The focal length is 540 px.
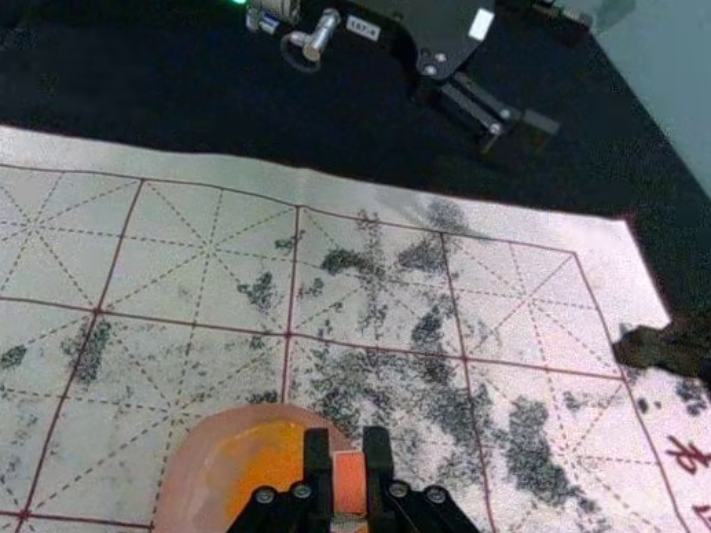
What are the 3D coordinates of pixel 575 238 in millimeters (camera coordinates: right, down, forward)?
(156, -20, 397)

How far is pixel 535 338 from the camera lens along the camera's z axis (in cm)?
32.5

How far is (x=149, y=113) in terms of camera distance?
1.248ft

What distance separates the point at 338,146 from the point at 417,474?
0.24 metres

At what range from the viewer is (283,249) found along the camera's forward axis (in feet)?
1.06

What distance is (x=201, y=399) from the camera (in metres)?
0.25

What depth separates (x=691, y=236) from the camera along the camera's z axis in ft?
1.41

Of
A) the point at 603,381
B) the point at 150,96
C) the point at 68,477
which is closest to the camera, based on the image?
the point at 68,477

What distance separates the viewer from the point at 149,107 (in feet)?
1.26

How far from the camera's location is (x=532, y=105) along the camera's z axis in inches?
20.36

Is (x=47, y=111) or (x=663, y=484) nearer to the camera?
(x=663, y=484)

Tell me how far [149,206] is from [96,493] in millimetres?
170

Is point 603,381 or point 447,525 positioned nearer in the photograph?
point 447,525

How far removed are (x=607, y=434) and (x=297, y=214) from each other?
21.5 cm

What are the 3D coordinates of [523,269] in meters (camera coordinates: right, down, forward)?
(0.109, 0.002, 0.362)

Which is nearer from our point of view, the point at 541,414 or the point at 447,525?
the point at 447,525

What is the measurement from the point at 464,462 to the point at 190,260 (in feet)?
0.59

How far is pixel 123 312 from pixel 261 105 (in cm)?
21.5

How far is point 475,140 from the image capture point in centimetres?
27.7

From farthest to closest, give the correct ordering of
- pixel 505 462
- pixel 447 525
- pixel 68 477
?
pixel 505 462
pixel 68 477
pixel 447 525

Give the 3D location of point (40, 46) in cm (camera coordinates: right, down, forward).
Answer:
(-24.7, -17.4, 40.8)

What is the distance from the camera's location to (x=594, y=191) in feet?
1.45

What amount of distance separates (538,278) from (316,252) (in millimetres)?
147
